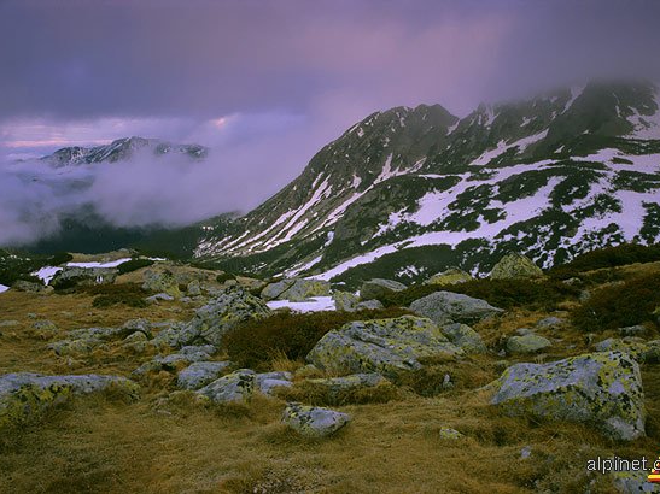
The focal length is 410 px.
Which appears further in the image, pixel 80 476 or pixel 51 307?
pixel 51 307

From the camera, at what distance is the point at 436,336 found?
13.1 meters

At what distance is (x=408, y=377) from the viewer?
33.9ft

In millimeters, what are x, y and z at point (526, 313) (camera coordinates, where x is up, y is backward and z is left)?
(-2966, -17980, -8687)

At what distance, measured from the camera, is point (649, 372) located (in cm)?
960

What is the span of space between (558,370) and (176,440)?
23.9ft

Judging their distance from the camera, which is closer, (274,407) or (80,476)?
(80,476)

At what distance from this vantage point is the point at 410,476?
599 centimetres

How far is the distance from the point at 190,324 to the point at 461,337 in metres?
10.6

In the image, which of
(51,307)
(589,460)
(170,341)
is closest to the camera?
(589,460)

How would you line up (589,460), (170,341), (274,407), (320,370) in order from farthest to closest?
(170,341), (320,370), (274,407), (589,460)

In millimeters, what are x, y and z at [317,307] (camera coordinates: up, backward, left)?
(-3600, -24254, 699)

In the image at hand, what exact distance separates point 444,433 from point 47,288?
41695 millimetres

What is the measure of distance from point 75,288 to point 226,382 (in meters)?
30.7

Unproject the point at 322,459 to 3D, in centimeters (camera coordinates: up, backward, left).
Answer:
(-338, -654, 11)

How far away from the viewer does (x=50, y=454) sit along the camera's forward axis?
698cm

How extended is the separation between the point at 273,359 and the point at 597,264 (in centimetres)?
2378

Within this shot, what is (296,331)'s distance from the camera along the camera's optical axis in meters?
14.1

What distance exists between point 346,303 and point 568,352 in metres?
13.5

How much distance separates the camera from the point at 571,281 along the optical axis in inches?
863

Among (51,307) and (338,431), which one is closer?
(338,431)

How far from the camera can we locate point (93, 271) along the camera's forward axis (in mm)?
42645

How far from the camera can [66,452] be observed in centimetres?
708
